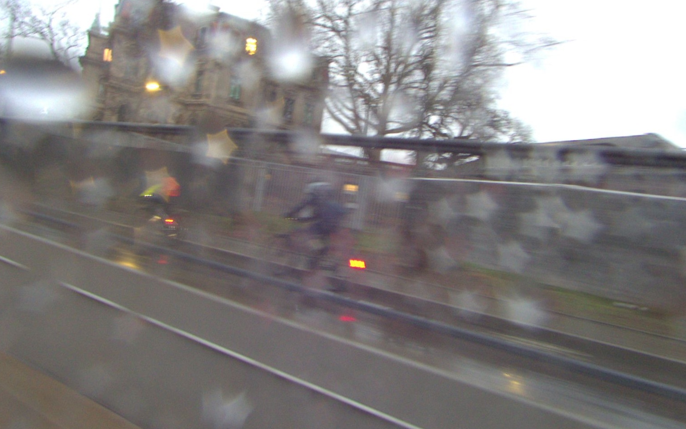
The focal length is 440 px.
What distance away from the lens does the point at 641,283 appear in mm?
8763

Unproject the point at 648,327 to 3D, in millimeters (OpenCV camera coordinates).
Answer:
(5117, 1821, 7687)

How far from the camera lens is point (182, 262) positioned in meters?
2.93

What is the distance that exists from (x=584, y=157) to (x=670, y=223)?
98.1 feet

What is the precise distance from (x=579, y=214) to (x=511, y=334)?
4057 mm

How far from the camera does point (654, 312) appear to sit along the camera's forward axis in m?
8.20

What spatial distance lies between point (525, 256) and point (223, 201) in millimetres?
8951

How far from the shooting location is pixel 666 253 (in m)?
8.72

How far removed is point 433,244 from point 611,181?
28748mm

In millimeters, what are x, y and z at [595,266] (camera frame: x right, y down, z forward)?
(5112, 1022, 9274)

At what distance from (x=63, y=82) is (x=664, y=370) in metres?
41.7

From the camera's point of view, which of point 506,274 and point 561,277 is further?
point 506,274

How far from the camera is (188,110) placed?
5062cm

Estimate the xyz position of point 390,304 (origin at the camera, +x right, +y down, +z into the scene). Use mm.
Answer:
(804, 1461, 7544)

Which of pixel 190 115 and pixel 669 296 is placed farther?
pixel 190 115

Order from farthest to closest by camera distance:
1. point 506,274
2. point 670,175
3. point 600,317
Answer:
point 670,175
point 506,274
point 600,317

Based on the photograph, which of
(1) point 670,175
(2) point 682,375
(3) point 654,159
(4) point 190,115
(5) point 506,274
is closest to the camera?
(2) point 682,375

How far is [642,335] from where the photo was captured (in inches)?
288

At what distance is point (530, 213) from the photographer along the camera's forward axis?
10.1 metres

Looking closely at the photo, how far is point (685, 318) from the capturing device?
7954 mm

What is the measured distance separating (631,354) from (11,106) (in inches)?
957

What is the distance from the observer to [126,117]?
33489 millimetres
